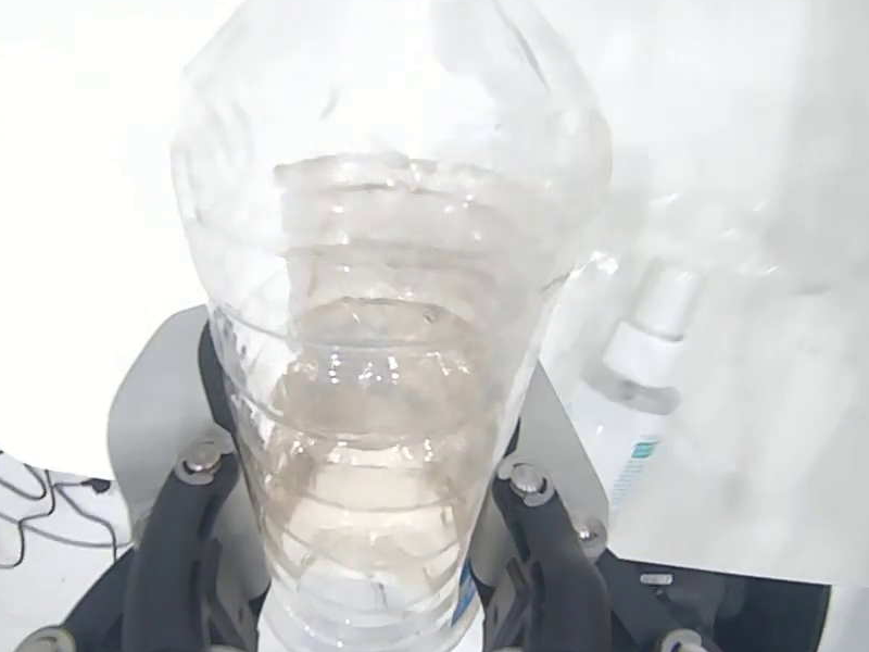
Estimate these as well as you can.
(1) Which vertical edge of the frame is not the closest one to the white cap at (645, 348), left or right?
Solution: left
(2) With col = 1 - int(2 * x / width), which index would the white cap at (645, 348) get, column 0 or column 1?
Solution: column 0
